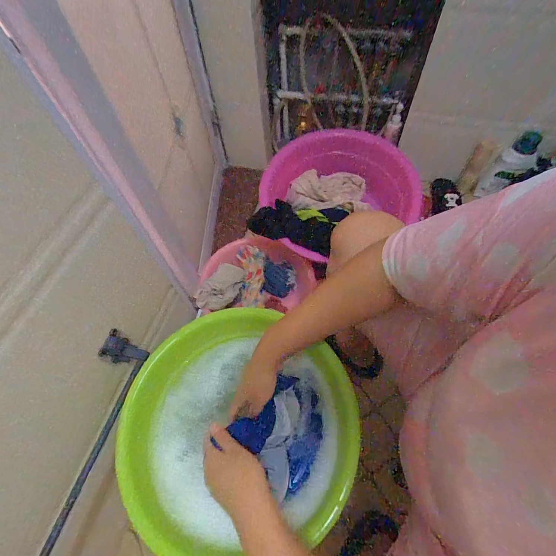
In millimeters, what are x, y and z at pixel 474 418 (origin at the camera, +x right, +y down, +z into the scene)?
(265, 189, 392)

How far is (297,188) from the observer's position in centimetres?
85.3

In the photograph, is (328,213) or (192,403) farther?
(328,213)

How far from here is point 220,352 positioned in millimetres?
517

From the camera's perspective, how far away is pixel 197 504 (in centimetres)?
40.4

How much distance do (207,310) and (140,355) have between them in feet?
0.84

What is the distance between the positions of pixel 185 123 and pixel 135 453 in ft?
2.28

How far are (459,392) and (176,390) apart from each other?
0.43m

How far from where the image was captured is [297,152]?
2.817 ft

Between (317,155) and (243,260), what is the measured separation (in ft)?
1.27

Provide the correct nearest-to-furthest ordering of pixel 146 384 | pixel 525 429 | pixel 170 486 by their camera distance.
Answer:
pixel 525 429
pixel 170 486
pixel 146 384

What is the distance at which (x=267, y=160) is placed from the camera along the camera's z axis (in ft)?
2.76

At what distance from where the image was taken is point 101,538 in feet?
2.10

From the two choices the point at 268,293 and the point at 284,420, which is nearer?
the point at 284,420

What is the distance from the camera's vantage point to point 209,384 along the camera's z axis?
50.0cm

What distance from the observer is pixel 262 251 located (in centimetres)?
90.6

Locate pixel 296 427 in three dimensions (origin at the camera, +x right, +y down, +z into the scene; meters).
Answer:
(0.029, 0.229, 0.445)

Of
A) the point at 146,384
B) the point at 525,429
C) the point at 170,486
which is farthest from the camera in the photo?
the point at 146,384

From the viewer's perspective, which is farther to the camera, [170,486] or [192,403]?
[192,403]

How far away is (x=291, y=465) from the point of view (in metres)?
0.42

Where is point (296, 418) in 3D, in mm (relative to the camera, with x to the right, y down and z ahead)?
(29, 219, 451)

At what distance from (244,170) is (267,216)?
6.17 inches

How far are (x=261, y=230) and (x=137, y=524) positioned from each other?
27.19 inches
